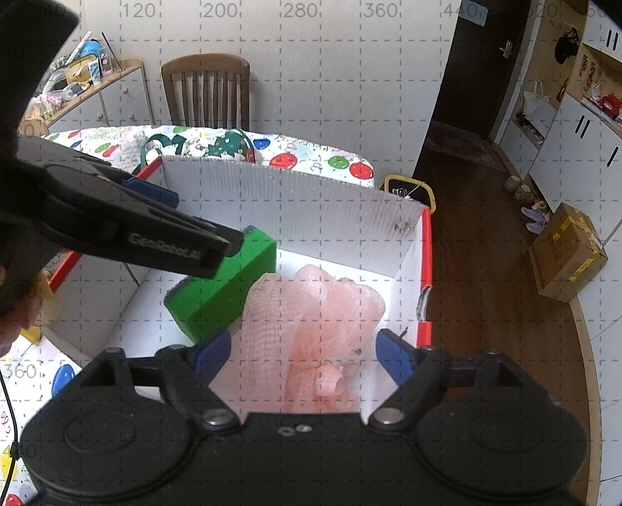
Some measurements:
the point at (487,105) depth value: 203.7 centimeters
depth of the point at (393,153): 116.5 centimeters
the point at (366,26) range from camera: 75.6 centimeters
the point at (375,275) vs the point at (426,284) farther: the point at (375,275)
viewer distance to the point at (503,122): 201.7 centimeters
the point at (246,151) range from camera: 40.5 centimeters
